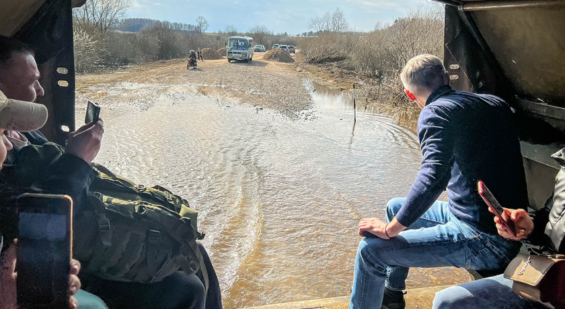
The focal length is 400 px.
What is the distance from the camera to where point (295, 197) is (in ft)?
19.0

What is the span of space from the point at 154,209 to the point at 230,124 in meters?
8.15

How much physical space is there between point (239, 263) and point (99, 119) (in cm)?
248

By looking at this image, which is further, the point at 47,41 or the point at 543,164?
the point at 543,164

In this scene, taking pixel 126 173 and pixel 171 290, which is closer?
pixel 171 290

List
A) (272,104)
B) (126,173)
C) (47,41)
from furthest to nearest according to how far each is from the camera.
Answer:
(272,104) → (126,173) → (47,41)

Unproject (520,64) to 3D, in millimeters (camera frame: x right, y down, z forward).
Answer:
(1666, -632, 2771)

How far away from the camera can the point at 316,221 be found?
16.7ft

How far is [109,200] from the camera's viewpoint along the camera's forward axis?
1801 mm

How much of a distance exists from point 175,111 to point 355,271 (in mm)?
9534

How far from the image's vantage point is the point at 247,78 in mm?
21250

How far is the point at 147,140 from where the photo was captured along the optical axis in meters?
8.01

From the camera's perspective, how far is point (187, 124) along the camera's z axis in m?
9.55

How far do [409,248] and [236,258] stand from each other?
2343mm

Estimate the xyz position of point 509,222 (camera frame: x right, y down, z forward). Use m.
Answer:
(1.09, 0.33, 1.90)

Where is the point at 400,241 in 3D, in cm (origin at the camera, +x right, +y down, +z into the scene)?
(65, 48, 220)

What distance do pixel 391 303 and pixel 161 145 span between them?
239 inches

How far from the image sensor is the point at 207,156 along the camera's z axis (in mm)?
7238

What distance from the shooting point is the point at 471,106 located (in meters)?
2.15

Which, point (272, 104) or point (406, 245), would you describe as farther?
point (272, 104)

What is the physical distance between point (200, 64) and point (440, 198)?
86.7 ft

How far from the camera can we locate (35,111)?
1.10m

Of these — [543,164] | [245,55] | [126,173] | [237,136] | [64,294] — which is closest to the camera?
[64,294]
